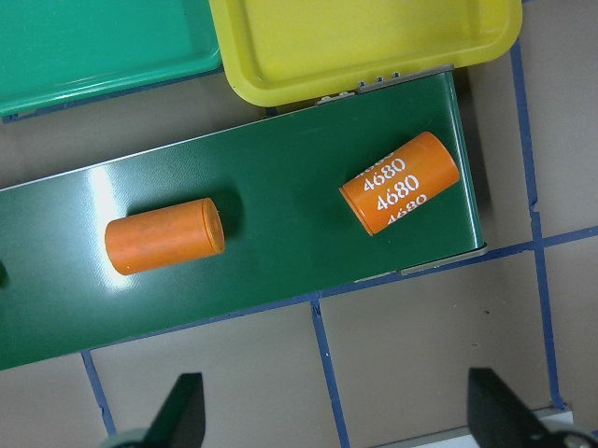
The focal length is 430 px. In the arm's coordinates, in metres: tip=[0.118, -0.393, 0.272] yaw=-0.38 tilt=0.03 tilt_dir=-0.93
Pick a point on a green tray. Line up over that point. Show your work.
Green tray: pixel (273, 173)
Spot straight below the gripper: (309, 260)
Error right in the picture ≈ -0.029 m
Error up in the picture ≈ 0.075 m
Picture right, in the arm's axes = (cos(yaw), sin(yaw)) = (cos(-0.38), sin(-0.38)) = (0.929, -0.371)
Picture up, in the arm's axes = (-sin(yaw), cos(yaw)) = (0.371, 0.929)
Move = error right × picture right + error up × picture up = -0.029 × (0.929, -0.371) + 0.075 × (0.371, 0.929) = (0.001, 0.080) m
New position = tip + move = (0.118, -0.393) + (0.001, 0.080) = (0.119, -0.313) m
Distance to move = √(0.001² + 0.080²) = 0.080 m
Lined up before moving (within 0.02 m)? 0.080 ≥ 0.02, so no
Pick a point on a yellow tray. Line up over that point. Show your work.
Yellow tray: pixel (290, 50)
Spot straight below the gripper: (309, 260)
Error right in the picture ≈ -0.011 m
Error up in the picture ≈ 0.187 m
Picture right, in the arm's axes = (cos(yaw), sin(yaw)) = (cos(-0.38), sin(-0.38)) = (0.929, -0.371)
Picture up, in the arm's axes = (-sin(yaw), cos(yaw)) = (0.371, 0.929)
Move = error right × picture right + error up × picture up = -0.011 × (0.929, -0.371) + 0.187 × (0.371, 0.929) = (0.059, 0.178) m
New position = tip + move = (0.118, -0.393) + (0.059, 0.178) = (0.177, -0.215) m
Distance to move = √(0.059² + 0.178²) = 0.188 m
Lined up before moving (within 0.02 m)? 0.188 ≥ 0.02, so no
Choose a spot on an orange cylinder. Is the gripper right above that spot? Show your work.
Orange cylinder: pixel (183, 232)
Spot straight below the gripper: (309, 260)
Error right in the picture ≈ -0.098 m
Error up in the picture ≈ 0.031 m
Picture right, in the arm's axes = (cos(yaw), sin(yaw)) = (cos(-0.38), sin(-0.38)) = (0.929, -0.371)
Picture up, in the arm's axes = (-sin(yaw), cos(yaw)) = (0.371, 0.929)
Move = error right × picture right + error up × picture up = -0.098 × (0.929, -0.371) + 0.031 × (0.371, 0.929) = (-0.080, 0.065) m
New position = tip + move = (0.118, -0.393) + (-0.080, 0.065) = (0.038, -0.328) m
Distance to move = √((-0.080)² + 0.065²) = 0.103 m
Lined up (within 0.02 m)? 0.103 ≥ 0.02, so no
